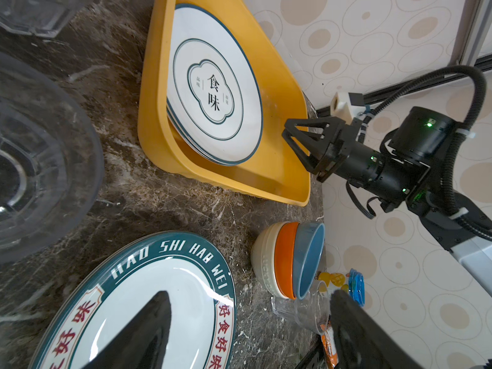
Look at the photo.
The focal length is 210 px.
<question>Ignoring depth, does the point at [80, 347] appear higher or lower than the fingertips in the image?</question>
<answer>Lower</answer>
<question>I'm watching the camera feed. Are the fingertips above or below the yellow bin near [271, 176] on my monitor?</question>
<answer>Below</answer>
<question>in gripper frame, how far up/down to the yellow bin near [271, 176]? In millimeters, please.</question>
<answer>Down: 98 mm</answer>
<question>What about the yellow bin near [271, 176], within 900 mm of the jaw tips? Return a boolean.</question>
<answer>True</answer>
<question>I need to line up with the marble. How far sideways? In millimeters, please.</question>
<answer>Left: 163 mm</answer>
